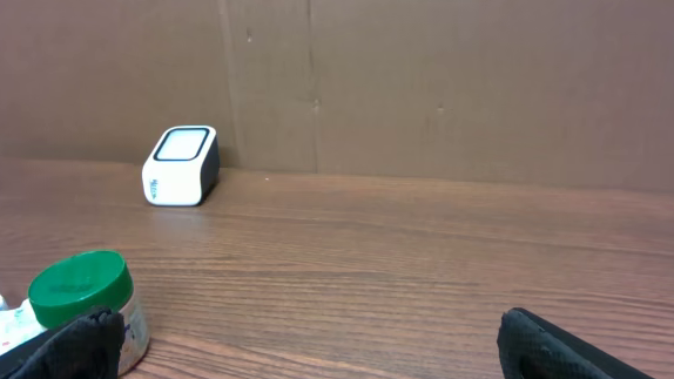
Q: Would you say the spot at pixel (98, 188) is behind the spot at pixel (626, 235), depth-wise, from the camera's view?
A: yes
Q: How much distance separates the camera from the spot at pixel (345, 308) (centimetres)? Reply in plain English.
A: 36.3 centimetres, roughly.
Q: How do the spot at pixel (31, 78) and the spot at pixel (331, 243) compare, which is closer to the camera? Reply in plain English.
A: The spot at pixel (331, 243), it seems.
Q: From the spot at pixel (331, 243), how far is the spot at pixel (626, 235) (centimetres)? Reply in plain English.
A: 35.0 centimetres
